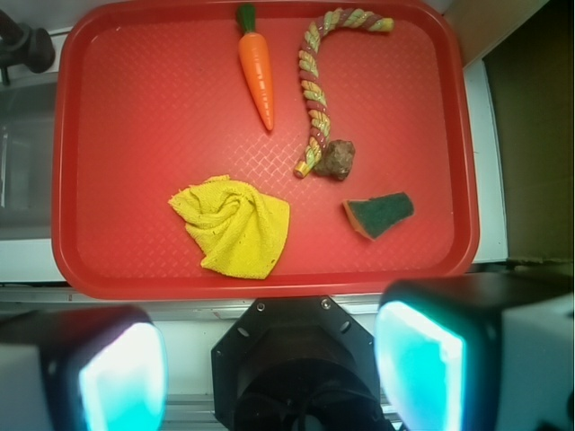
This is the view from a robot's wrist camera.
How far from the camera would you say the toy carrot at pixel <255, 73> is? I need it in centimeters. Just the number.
28.5
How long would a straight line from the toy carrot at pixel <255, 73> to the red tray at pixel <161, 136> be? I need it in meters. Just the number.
0.112
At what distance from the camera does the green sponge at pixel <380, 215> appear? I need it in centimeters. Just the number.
26.4
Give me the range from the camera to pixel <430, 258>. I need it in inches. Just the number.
11.5
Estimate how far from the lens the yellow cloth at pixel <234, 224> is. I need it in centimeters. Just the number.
26.9
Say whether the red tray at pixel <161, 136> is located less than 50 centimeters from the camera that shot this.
yes
